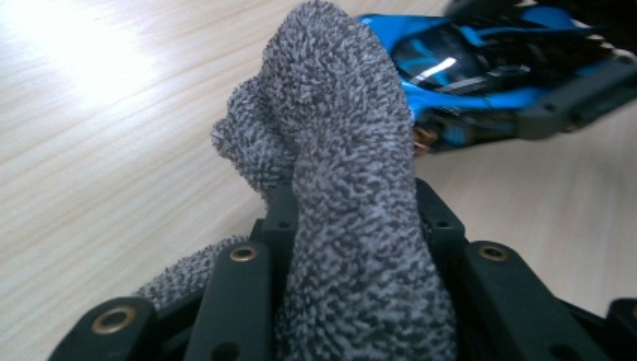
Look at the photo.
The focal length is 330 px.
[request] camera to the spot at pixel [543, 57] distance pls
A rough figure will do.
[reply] Somewhere near 5 inches.
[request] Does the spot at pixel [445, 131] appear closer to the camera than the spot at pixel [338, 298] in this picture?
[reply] no
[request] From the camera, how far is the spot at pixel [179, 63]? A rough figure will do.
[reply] Somewhere near 8 inches.
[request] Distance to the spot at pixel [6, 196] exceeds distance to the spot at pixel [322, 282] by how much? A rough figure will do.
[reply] Roughly 3 inches.
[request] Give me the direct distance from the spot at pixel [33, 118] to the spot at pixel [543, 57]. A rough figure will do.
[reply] Around 10 inches.
